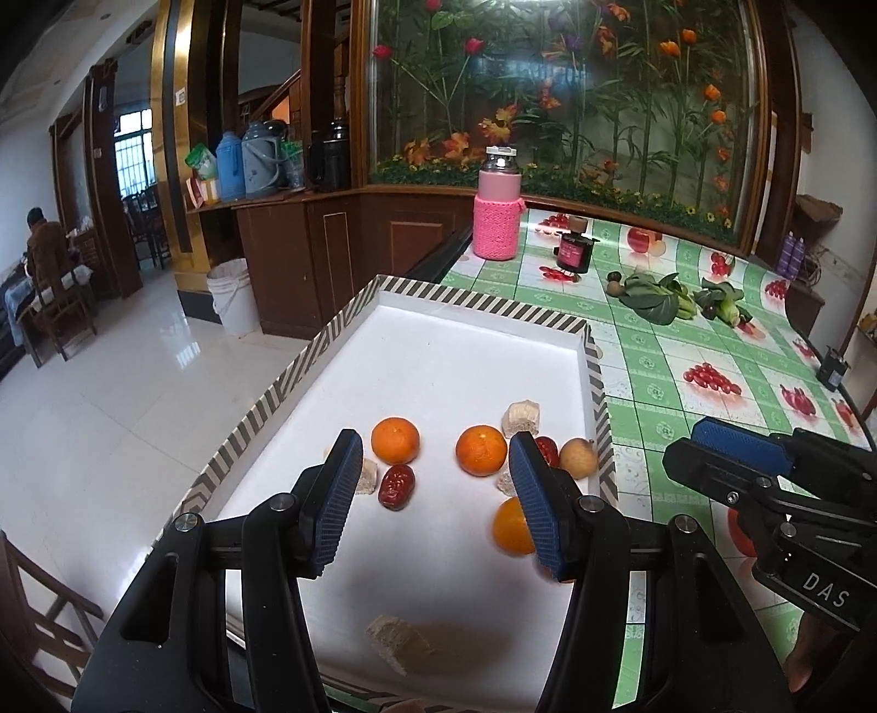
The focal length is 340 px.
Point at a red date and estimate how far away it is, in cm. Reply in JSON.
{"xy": [396, 487], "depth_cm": 18.2}
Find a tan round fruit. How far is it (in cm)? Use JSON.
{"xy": [580, 457], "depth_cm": 19.6}
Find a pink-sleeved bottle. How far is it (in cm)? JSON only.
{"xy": [497, 211], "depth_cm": 48.3}
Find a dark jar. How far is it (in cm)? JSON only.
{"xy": [573, 253], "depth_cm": 49.9}
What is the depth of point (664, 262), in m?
0.561
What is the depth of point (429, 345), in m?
0.314
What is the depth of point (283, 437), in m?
0.214
